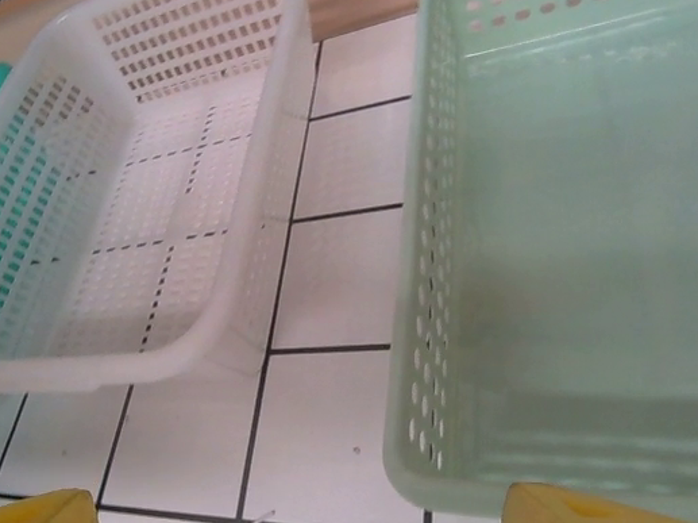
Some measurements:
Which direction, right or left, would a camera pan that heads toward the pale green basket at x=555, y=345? right
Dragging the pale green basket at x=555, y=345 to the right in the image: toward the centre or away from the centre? away from the centre
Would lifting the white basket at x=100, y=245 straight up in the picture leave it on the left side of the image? yes
